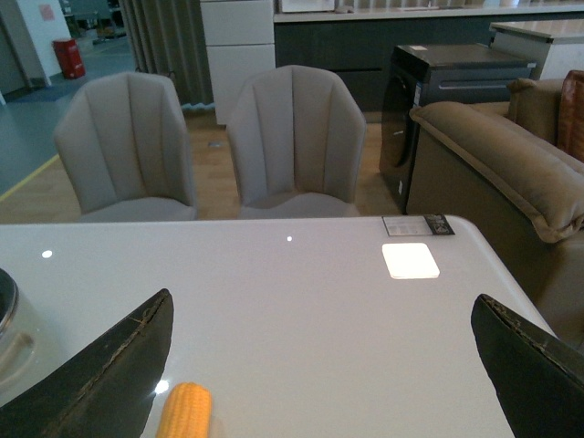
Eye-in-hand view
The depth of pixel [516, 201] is 40 inches.
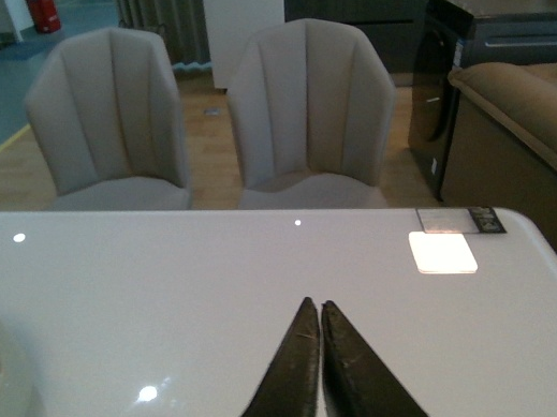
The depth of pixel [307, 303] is 4 inches.
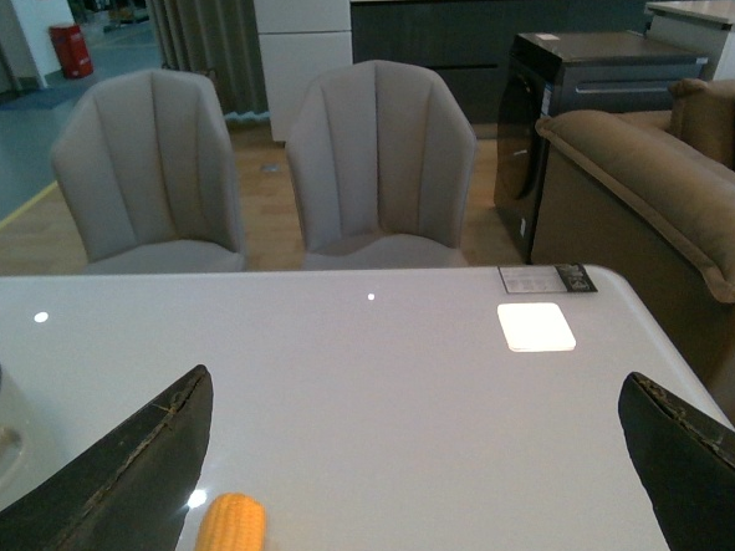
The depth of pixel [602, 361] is 24 inches.
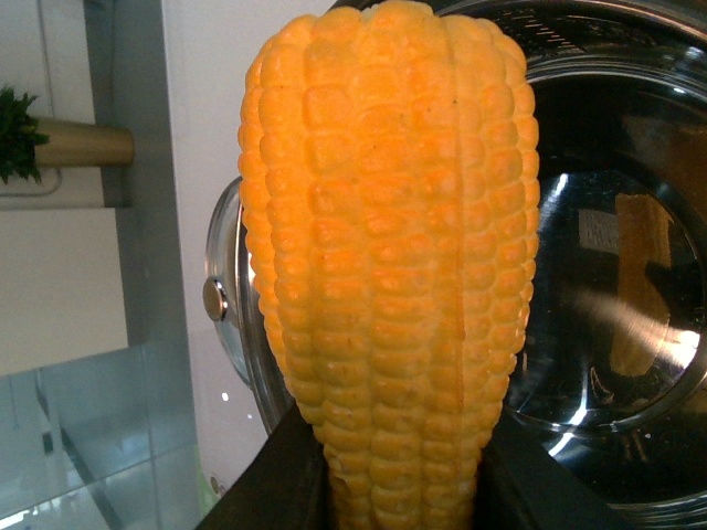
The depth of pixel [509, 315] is 3 inches.
